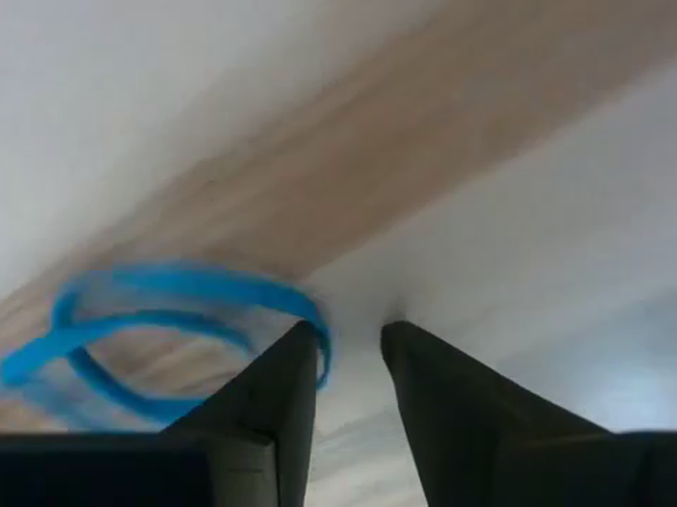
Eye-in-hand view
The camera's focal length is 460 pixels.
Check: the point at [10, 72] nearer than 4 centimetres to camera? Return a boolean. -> False
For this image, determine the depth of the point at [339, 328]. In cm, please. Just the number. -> 9.9
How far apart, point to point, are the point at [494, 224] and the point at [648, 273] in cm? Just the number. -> 3.1
